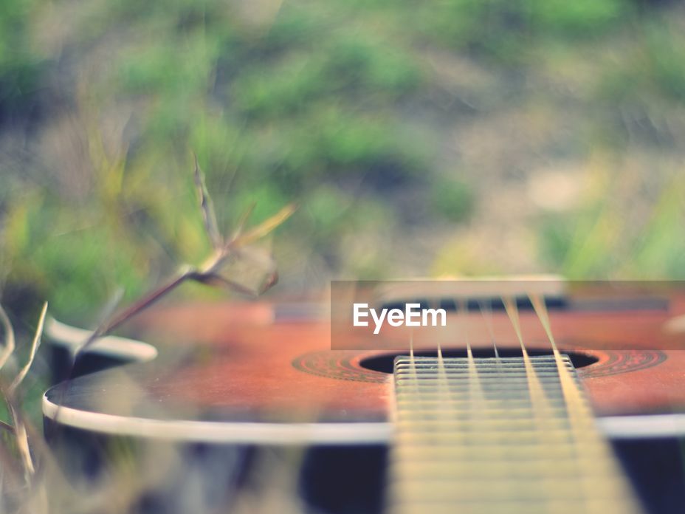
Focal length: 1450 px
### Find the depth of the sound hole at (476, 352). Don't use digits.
Sixty-two centimetres.

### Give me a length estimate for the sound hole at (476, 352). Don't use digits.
Ten centimetres.

